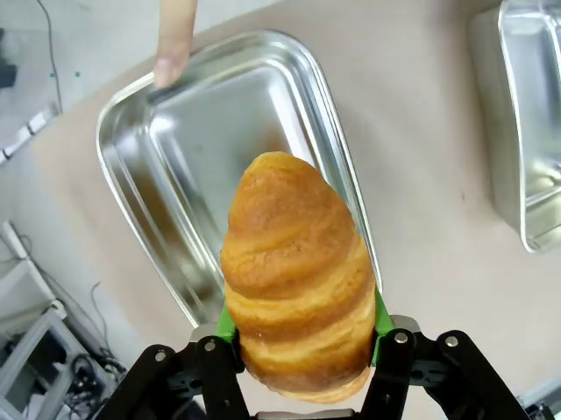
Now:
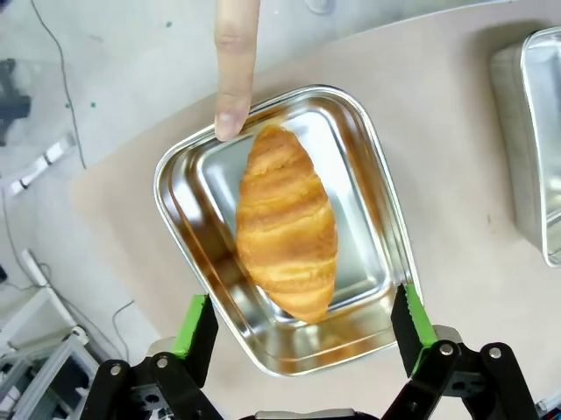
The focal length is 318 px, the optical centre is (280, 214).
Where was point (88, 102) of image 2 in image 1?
[72, 71]
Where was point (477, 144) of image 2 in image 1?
[452, 113]
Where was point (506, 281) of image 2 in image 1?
[481, 265]
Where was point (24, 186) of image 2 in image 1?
[7, 156]
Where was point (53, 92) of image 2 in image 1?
[39, 62]
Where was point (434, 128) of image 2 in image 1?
[403, 91]
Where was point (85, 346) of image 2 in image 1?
[63, 321]
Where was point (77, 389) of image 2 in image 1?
[55, 364]
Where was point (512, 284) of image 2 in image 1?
[487, 270]
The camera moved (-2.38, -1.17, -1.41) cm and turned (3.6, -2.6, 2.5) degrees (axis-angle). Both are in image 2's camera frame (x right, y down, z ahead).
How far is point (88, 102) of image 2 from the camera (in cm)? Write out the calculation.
Same point in image 1: (72, 71)
Lens distortion: too large to triangulate
Depth ≈ 105.5 cm
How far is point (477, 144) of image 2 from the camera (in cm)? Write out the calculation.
Same point in image 1: (452, 113)
Lens distortion: too large to triangulate
Depth ≈ 21.0 cm
